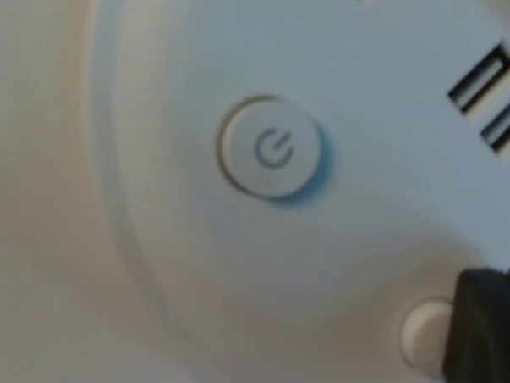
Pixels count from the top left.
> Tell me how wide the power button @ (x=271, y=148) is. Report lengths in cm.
Roughly 1.6 cm.
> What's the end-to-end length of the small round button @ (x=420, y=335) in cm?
I make the small round button @ (x=420, y=335) about 1.1 cm.
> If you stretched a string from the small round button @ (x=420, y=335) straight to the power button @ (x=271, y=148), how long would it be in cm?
Straight line: 3.8 cm.
